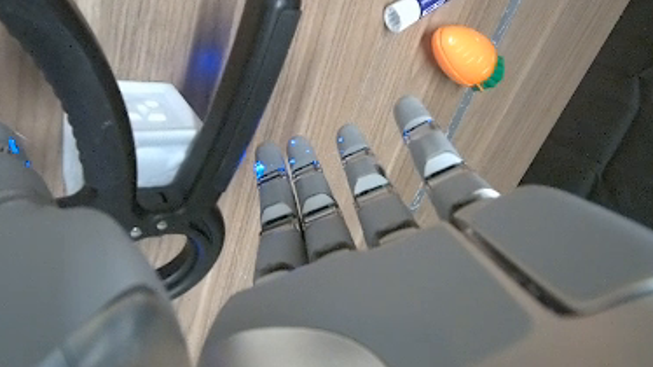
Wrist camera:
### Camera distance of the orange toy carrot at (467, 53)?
0.316 meters

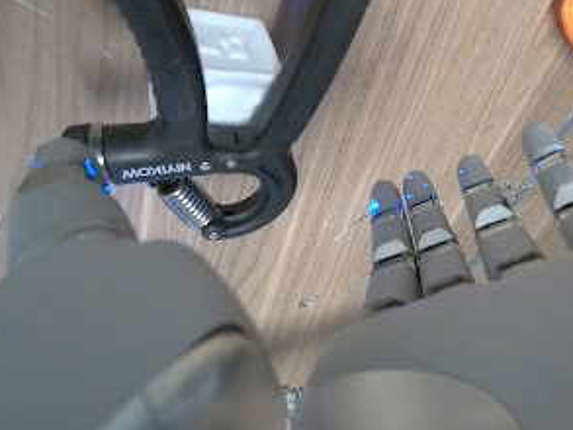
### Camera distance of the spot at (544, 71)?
0.314 meters

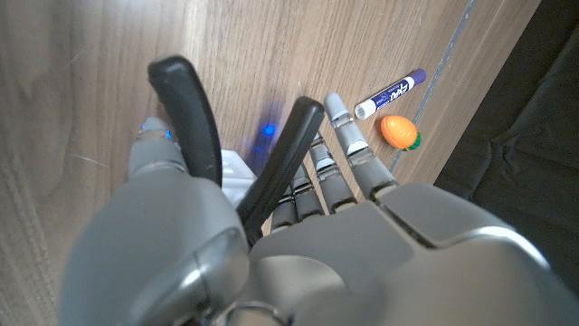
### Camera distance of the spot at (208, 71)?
0.152 meters

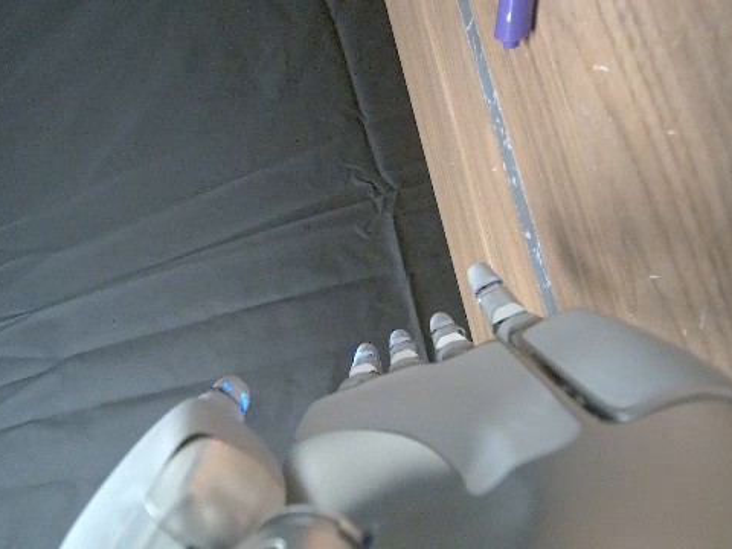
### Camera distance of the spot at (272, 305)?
0.501 meters

